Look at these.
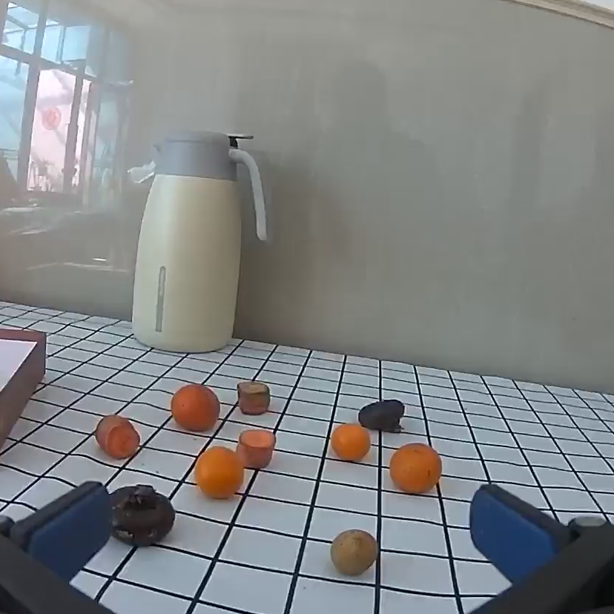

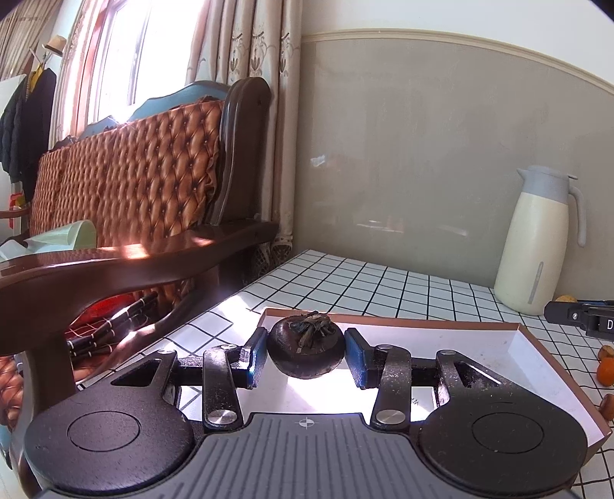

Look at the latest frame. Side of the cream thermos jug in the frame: right.
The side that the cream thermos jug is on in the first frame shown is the left.
